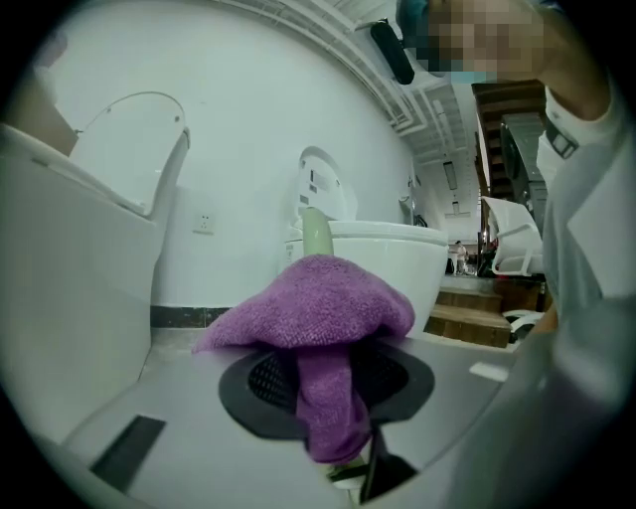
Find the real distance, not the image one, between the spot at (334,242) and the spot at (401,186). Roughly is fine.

roughly 197cm

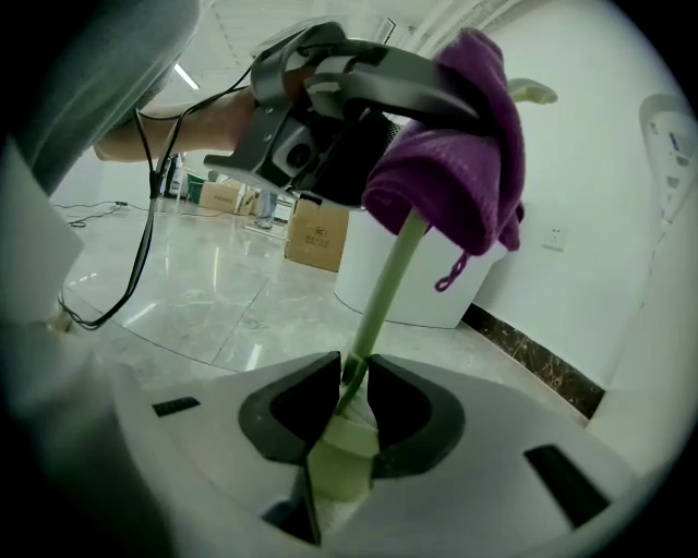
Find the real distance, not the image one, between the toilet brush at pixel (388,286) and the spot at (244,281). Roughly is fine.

roughly 44cm

